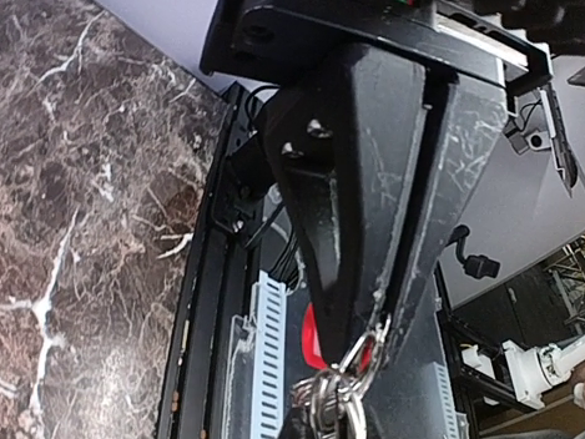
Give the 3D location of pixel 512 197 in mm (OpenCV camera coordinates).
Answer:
(593, -54, 1054)

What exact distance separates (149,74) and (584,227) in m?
1.320

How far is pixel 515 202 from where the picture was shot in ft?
3.507

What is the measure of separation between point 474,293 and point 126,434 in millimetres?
1348

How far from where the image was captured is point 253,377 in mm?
386

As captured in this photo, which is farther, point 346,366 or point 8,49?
point 8,49

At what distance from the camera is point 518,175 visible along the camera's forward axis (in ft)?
3.279

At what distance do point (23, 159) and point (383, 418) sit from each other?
485mm

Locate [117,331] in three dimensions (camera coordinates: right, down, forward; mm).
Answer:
(-139, 89, 315)

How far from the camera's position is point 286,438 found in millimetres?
79

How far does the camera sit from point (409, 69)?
0.293ft

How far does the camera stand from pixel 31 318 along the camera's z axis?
0.266 meters

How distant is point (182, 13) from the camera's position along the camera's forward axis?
0.579 meters

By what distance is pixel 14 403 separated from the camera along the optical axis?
8.86 inches

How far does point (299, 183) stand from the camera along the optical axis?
5.11 inches

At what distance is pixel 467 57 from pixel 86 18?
53.5 cm

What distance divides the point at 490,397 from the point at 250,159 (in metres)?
0.669

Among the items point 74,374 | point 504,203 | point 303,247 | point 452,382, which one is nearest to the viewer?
point 303,247

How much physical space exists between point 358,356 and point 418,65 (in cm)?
7.2

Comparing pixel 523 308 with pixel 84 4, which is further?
pixel 523 308

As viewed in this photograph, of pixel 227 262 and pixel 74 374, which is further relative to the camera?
pixel 227 262

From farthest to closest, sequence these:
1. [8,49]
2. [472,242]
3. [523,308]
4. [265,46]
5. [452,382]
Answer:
1. [523,308]
2. [472,242]
3. [452,382]
4. [8,49]
5. [265,46]

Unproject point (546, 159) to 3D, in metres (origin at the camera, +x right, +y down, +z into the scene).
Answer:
(0.656, -0.151, 0.963)
